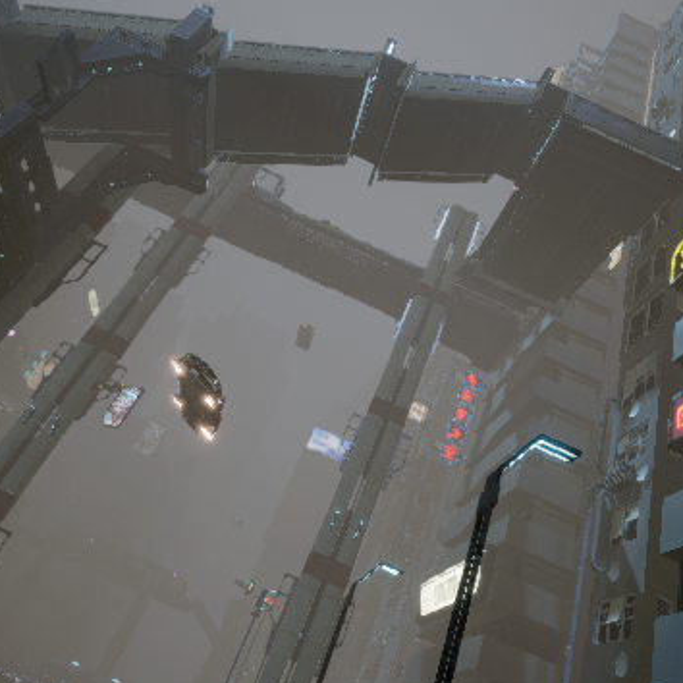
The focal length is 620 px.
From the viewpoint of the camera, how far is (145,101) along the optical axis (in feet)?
80.4

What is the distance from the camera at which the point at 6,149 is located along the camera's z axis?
60.6 feet

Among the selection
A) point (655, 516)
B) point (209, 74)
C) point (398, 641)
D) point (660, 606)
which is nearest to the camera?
point (660, 606)

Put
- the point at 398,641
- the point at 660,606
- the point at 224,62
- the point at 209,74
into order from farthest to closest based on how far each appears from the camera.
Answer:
1. the point at 398,641
2. the point at 224,62
3. the point at 209,74
4. the point at 660,606

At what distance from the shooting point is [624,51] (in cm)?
5796

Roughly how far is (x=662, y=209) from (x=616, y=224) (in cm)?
231

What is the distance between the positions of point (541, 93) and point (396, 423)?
18.7m

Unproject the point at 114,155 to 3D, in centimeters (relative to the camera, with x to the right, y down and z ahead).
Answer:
(-941, -793, 2641)

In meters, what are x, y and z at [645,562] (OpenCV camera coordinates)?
(9.10, 6.52, 18.09)

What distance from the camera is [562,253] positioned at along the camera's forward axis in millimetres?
30771

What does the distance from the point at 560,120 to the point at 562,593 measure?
910 inches

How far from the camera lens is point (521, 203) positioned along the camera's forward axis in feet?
97.3

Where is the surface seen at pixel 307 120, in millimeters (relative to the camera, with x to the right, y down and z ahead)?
(-1310, -9275, 25407)

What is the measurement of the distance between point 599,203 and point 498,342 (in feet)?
53.6

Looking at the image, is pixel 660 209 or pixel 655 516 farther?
pixel 660 209

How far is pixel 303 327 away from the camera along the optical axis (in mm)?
64526

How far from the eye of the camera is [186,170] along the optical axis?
25805mm

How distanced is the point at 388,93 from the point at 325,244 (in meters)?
18.0

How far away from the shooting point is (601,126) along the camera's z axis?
79.1 feet

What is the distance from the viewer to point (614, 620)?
725 inches

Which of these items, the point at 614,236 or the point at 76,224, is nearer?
the point at 76,224

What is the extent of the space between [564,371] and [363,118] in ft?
69.2
